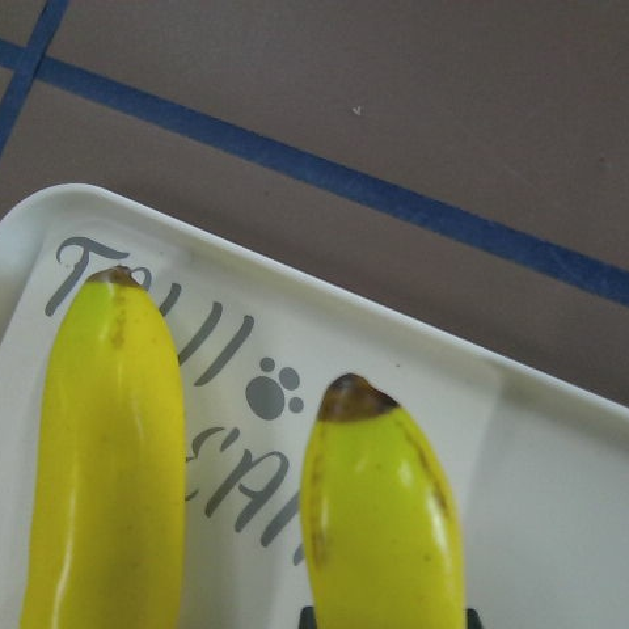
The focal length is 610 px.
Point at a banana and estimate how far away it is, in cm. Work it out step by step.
Location: (380, 530)
Edge pixels: (300, 506), (453, 498)
Apparent size = sqrt((453 - 300)^2 + (506 - 498)^2) = 153 px
True size: about 3.4 cm
Depth = focal length * true size / apparent size = 610 * 3.4 / 153 = 13.6 cm
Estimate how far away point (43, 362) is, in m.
0.213
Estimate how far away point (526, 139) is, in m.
0.190
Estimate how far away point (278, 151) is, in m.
0.206
